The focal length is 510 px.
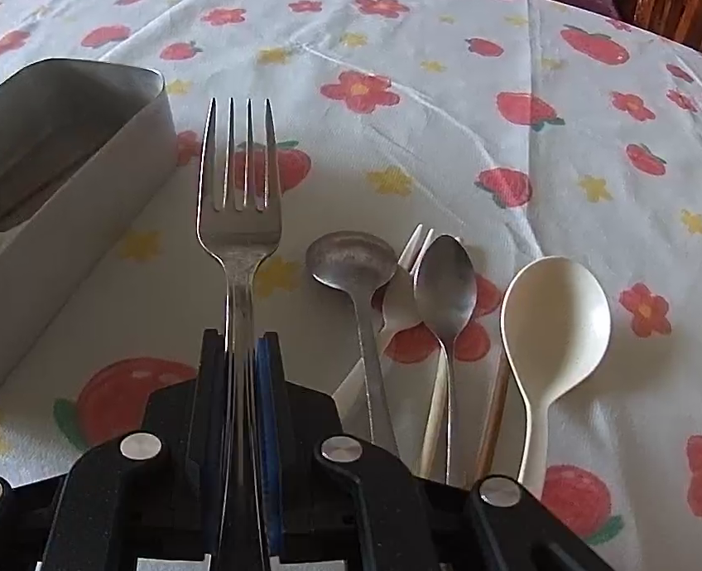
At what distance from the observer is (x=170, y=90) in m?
0.337

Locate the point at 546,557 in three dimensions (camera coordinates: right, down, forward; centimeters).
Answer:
(3.1, 4.0, 6.5)

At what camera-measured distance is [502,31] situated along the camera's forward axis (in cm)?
43.4

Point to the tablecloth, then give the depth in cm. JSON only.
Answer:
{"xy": [492, 95], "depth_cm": 35.4}

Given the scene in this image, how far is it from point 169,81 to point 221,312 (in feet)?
0.720

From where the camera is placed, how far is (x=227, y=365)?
0.357 feet

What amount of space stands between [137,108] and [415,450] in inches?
9.71

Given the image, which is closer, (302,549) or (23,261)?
(302,549)

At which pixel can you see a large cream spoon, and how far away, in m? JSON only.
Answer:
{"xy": [554, 319], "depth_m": 0.220}

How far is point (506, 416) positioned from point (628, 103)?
0.314m

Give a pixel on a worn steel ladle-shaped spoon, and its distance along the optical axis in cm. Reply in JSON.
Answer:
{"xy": [351, 261], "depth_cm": 24.7}

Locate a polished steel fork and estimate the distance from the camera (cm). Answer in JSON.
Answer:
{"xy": [239, 244], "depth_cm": 14.8}

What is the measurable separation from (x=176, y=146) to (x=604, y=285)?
254mm

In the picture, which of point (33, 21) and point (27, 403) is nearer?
point (27, 403)

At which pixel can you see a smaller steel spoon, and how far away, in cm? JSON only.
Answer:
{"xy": [446, 286], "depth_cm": 22.1}

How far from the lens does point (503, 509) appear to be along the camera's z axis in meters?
0.072

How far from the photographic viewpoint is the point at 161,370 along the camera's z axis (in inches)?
8.04

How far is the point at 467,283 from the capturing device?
22.3cm

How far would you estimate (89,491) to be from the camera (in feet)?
0.213

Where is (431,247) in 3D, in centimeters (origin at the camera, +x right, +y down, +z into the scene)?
(3.6, -1.6, 22.3)

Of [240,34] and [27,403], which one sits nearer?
[27,403]

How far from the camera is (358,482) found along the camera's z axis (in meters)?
0.077
